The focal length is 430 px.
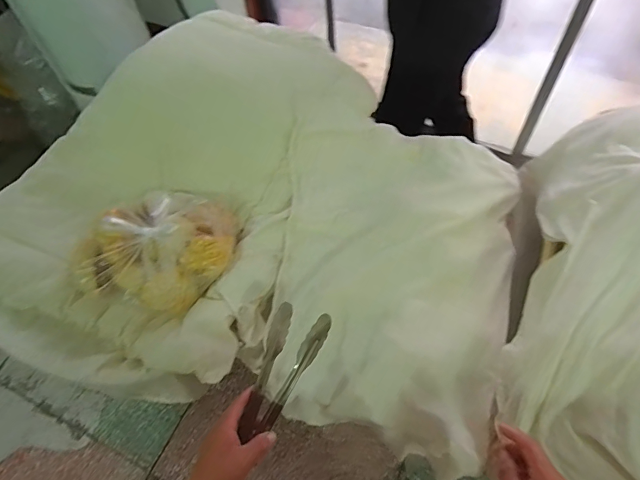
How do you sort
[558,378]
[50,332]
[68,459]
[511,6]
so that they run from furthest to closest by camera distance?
1. [511,6]
2. [68,459]
3. [50,332]
4. [558,378]

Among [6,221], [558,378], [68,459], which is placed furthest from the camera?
[68,459]

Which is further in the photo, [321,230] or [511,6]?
[511,6]

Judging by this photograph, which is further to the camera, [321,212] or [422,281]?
[321,212]

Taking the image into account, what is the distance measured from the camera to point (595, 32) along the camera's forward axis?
2220 millimetres

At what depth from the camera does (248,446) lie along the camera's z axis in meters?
0.53

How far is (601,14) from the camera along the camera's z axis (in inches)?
85.83

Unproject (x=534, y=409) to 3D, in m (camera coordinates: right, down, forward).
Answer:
(0.286, 0.226, 0.578)

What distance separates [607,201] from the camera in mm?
629

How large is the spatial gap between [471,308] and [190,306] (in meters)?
0.48

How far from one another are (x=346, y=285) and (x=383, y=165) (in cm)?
28.1

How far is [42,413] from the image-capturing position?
1.57m

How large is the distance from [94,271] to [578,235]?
2.559 feet

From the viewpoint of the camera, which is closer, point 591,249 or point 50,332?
point 591,249

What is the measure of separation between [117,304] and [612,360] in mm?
765

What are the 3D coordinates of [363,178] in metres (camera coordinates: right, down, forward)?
(0.088, -0.123, 0.869)

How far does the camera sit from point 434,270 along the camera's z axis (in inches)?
28.16

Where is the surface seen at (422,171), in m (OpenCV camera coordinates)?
(0.203, -0.135, 0.858)

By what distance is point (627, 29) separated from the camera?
215.7 centimetres

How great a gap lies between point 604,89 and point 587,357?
7.642 ft

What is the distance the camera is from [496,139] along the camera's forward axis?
204.4cm

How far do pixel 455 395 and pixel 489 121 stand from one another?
5.700 ft

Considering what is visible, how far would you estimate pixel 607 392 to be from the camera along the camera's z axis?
52.7cm
